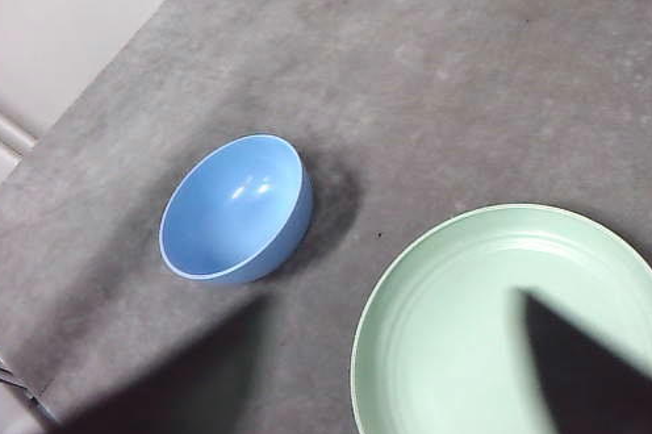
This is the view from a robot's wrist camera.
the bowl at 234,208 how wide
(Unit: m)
Probably around 0.130 m.

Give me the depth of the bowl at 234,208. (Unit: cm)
Roughly 52.7 cm.

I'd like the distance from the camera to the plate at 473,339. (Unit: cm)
I'd estimate 38.3 cm.

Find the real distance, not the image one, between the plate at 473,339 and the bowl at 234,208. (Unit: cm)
I'd say 25.2 cm.

